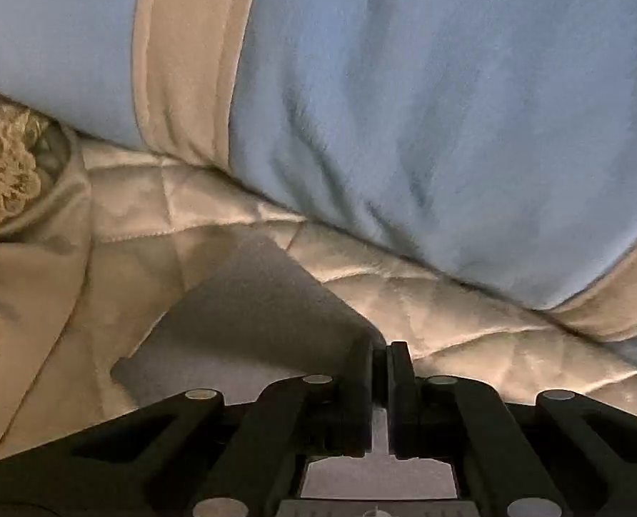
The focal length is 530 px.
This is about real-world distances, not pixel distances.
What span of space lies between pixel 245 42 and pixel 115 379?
0.13 meters

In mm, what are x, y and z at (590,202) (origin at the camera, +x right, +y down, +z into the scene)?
(100, -20, 178)

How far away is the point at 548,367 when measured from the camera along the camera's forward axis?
0.21 metres

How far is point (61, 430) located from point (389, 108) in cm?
16.9

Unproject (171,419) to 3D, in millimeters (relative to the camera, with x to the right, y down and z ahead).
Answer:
(-26, 28, 88)

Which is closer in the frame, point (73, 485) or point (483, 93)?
point (73, 485)

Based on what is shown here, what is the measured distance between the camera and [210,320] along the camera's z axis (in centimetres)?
17.3

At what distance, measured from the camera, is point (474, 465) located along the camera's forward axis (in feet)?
0.23

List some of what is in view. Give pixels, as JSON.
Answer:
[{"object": "grey fleece trousers", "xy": [251, 315]}]

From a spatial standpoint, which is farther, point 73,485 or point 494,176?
point 494,176

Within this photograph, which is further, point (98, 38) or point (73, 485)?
point (98, 38)

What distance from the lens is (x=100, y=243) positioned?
0.717ft

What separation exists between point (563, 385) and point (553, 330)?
0.087ft

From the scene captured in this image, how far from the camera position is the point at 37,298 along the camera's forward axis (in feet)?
0.65

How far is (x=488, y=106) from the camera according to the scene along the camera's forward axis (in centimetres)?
17.6

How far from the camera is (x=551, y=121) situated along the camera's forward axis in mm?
171

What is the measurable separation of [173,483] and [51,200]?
0.598 ft

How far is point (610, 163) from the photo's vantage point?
0.559 ft
